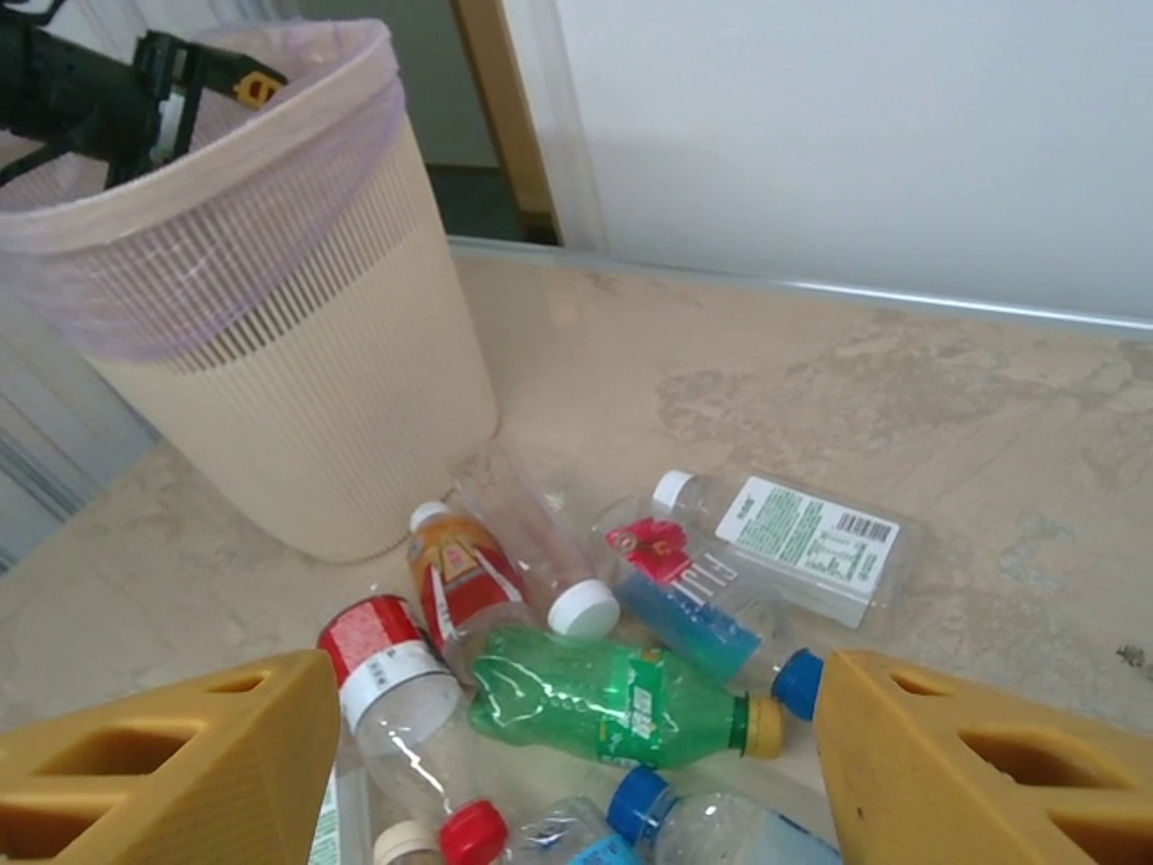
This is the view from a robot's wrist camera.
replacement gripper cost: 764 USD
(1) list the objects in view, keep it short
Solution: Plastic bottles, lined bin, gripper fingers, black robot arm
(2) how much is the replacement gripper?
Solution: 764 USD
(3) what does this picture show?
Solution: A wrist or gripper camera view of plastic bottles scattered next to a cream, bag-lined bin, with another black gripper arm over the bin.
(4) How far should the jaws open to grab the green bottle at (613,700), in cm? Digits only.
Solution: 5.7
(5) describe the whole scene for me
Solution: Several empty plastic bottles lie in a pile on a beige, stone-look surface, with yellow-orange gripper fingers at the bottom corners. A cream bin with a thin liner stands at the left, and a black arm with a yellow tip reaches over its opening. A white panel runs along the back.
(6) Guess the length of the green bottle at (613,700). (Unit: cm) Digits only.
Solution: 15.9
